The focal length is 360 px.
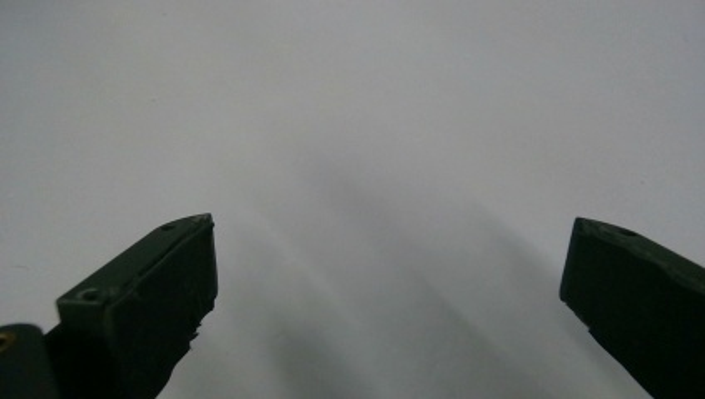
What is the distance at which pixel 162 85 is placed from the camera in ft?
0.589

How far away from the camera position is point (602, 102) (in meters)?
0.180

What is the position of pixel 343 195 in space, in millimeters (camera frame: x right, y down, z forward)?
(-4, -2, 147)

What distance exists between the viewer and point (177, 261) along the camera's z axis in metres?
0.069

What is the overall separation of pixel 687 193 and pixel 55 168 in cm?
26.6

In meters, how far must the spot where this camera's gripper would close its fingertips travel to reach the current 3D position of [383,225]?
0.028

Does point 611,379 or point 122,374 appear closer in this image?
point 122,374

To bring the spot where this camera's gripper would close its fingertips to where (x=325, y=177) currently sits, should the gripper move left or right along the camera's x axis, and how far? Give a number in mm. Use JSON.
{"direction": "left", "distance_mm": 20}

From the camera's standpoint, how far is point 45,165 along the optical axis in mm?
152

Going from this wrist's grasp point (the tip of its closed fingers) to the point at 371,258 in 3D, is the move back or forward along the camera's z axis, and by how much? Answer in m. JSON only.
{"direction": "forward", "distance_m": 0.020}

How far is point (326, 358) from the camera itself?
114 millimetres

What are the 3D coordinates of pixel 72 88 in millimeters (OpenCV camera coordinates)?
(-138, -55, 177)

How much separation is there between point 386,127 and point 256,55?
0.084 m

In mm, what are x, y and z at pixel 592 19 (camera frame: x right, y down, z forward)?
(148, -111, 221)

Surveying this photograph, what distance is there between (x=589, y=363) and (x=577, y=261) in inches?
2.10

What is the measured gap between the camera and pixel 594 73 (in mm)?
192

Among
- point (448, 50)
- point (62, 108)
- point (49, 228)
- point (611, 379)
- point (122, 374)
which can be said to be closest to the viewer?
point (122, 374)

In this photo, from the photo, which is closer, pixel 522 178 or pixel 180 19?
pixel 522 178

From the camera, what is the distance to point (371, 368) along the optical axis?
0.112 metres

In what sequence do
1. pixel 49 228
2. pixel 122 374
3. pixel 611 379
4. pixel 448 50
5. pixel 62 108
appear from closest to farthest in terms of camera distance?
pixel 122 374
pixel 611 379
pixel 49 228
pixel 62 108
pixel 448 50

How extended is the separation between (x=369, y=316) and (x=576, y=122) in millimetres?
137

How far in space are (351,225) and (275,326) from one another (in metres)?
0.046

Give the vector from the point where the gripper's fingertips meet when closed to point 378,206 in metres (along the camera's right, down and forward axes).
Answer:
(0.001, -0.003, 0.032)

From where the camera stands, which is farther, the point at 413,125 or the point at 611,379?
the point at 413,125

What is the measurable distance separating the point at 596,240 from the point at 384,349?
0.226 feet

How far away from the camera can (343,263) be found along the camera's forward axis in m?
0.131

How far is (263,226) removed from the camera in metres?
0.139
